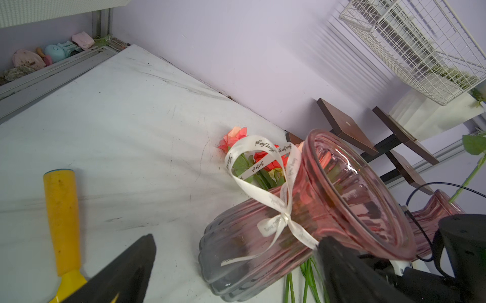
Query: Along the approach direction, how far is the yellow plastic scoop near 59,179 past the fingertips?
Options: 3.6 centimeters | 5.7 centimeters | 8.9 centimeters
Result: 8.9 centimeters
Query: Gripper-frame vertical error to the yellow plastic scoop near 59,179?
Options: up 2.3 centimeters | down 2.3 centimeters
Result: down 2.3 centimeters
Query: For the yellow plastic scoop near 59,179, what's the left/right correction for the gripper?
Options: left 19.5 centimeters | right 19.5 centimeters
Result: left 19.5 centimeters
